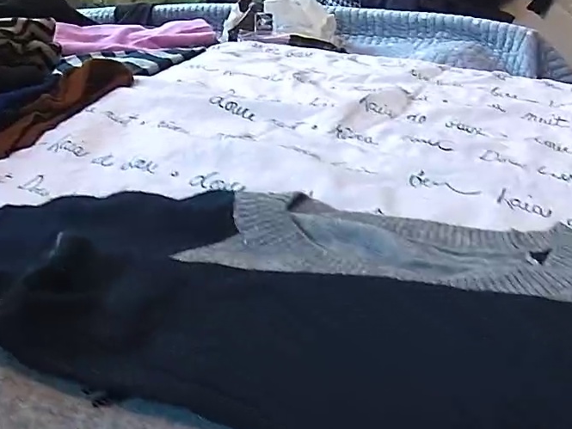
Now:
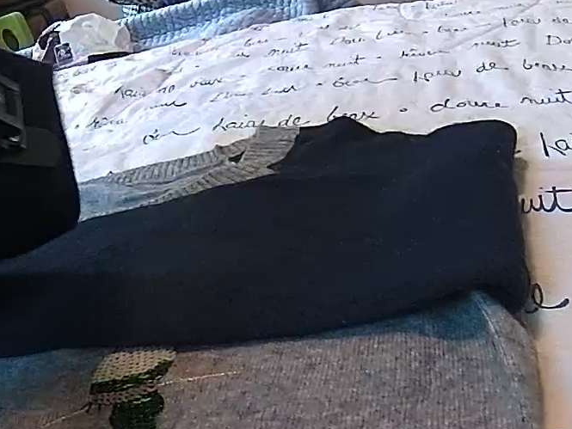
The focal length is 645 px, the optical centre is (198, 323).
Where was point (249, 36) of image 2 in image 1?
[493, 83]
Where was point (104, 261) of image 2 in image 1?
[420, 354]
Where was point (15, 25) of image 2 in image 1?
out of view
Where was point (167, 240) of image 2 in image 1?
[495, 353]
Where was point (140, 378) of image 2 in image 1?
out of view
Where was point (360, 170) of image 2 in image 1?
out of view
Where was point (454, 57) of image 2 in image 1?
out of view
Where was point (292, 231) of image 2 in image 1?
out of view
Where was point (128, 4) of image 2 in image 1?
out of view
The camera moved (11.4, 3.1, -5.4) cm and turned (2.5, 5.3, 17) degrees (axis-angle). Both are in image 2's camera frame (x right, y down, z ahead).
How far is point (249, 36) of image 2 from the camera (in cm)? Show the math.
In image 1: (493, 83)
Lens distortion: too large to triangulate
Depth by eye ~ 68.0 cm
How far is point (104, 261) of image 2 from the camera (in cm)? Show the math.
In image 1: (420, 354)
Lens distortion: too large to triangulate
Depth by eye ~ 31.1 cm
